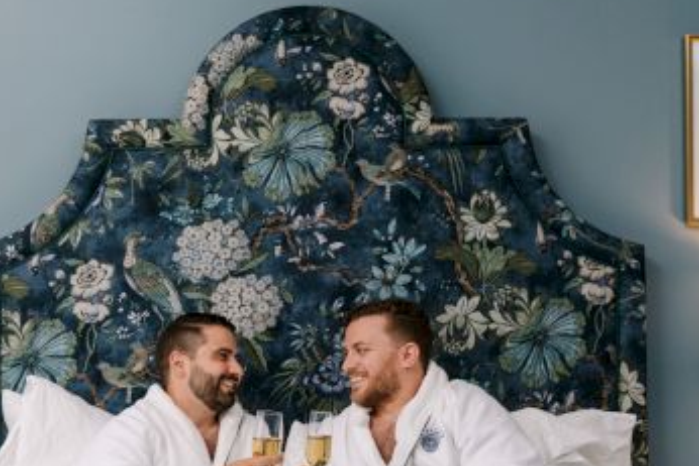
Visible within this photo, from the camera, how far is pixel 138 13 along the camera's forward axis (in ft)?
9.14

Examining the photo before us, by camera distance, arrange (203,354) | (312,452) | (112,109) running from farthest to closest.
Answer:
1. (112,109)
2. (203,354)
3. (312,452)

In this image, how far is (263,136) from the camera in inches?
105

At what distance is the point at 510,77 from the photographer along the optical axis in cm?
283

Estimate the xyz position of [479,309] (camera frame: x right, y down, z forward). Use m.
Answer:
(0.37, 0.22, 2.65)

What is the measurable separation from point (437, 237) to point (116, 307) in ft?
3.11

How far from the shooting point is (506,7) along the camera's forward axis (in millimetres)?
2843

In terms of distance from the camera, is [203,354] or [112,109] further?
[112,109]

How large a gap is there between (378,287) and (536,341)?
48 centimetres

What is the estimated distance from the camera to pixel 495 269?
2.66 metres

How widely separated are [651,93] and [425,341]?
1.12 metres

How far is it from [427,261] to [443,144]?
1.14 feet

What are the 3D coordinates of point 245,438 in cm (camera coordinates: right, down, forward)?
(-27, 53, 236)

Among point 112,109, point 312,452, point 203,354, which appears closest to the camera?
point 312,452

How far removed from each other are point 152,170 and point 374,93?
687 mm

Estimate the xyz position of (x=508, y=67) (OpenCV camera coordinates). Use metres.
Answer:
(0.48, -0.51, 2.84)

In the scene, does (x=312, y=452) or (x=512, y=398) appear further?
(x=512, y=398)

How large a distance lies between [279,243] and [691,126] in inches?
51.7

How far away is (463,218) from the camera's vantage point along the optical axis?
2.67 m

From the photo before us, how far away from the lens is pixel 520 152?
2.70 m

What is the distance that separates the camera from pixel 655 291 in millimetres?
2833

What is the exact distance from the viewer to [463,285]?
265 cm
